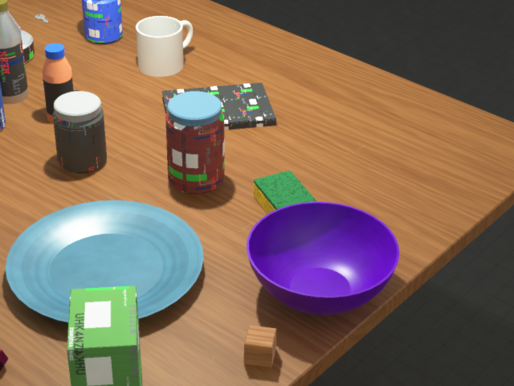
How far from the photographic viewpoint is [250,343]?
4.243 feet

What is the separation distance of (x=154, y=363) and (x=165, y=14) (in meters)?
0.944

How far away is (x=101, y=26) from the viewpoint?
6.396 ft

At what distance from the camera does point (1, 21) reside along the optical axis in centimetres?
172.4

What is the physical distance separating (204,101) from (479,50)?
2305mm

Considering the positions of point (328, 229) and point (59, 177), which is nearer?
point (328, 229)

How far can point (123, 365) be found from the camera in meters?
1.104

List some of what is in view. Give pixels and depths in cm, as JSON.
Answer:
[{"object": "bowl", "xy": [322, 256], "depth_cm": 146.9}, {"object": "block", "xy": [260, 346], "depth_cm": 129.1}]

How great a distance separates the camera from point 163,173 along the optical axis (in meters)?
1.642

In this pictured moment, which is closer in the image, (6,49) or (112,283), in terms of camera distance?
(112,283)

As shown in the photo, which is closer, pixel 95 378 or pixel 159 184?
pixel 95 378

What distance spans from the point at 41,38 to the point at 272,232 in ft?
2.506

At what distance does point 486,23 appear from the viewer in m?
3.840

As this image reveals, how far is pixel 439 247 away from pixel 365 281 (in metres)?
0.145

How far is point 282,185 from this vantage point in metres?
1.567

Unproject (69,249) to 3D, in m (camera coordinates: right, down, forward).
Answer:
(-0.258, 0.078, 1.482)

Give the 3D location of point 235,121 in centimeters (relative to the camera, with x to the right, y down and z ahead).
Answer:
(-3.4, -11.6, 174.2)

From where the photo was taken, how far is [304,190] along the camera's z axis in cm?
155.8
